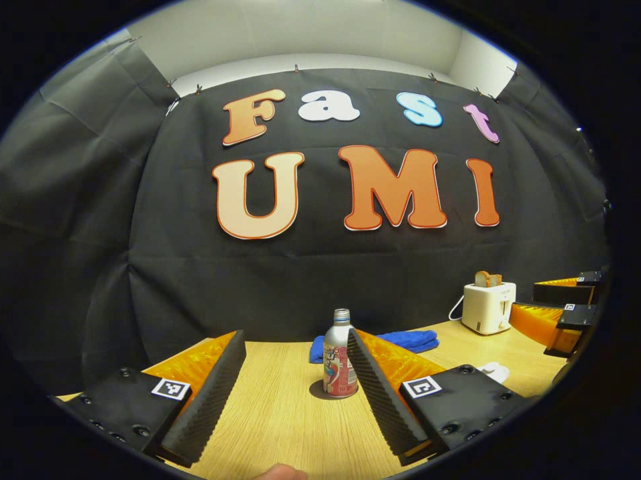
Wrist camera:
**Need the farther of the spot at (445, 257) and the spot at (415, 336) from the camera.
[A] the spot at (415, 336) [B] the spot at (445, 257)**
[B] the spot at (445, 257)

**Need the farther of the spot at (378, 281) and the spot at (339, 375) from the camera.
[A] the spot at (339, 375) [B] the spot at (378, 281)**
[B] the spot at (378, 281)

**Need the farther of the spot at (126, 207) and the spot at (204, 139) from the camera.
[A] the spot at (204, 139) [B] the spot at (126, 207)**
[A] the spot at (204, 139)

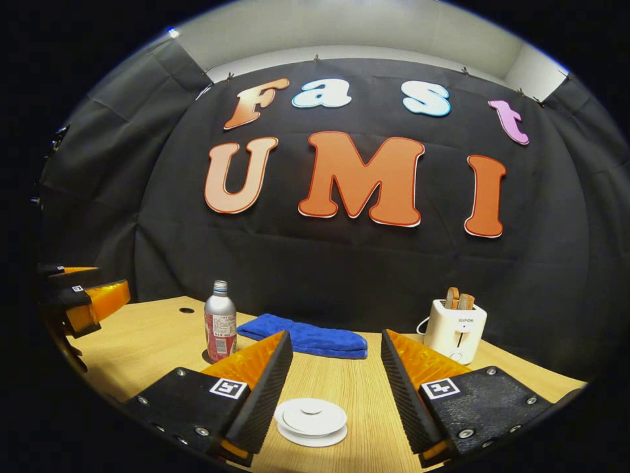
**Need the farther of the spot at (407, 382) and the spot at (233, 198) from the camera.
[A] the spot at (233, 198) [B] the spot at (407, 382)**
[A] the spot at (233, 198)

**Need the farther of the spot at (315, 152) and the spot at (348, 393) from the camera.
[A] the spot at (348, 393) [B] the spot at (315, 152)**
[B] the spot at (315, 152)

